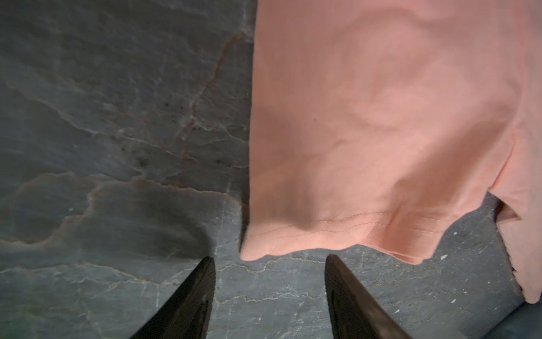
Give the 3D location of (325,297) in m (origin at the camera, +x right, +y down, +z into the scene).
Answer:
(0.042, 0.098, 0.147)

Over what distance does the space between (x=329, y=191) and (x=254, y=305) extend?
0.090 m

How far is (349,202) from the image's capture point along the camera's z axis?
111 mm

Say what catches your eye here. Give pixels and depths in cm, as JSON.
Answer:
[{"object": "sleeve hem", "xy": [323, 232], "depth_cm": 11.2}]

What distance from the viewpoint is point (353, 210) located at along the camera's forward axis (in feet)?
0.374

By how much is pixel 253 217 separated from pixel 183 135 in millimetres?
50

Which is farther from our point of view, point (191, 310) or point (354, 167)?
point (354, 167)

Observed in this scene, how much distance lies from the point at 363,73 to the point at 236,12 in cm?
5.6

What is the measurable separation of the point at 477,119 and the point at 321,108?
0.320ft

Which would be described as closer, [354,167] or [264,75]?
[264,75]

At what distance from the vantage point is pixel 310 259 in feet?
0.404

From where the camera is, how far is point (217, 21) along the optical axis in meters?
0.062

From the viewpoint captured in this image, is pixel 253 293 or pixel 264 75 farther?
pixel 253 293

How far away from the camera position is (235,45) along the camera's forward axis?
0.066 meters

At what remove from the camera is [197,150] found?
7.7 centimetres

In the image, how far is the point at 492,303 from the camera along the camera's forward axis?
10.84 inches

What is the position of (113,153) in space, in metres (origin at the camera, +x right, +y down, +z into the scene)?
(-0.058, -0.003, 0.069)

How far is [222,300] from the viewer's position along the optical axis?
0.381ft
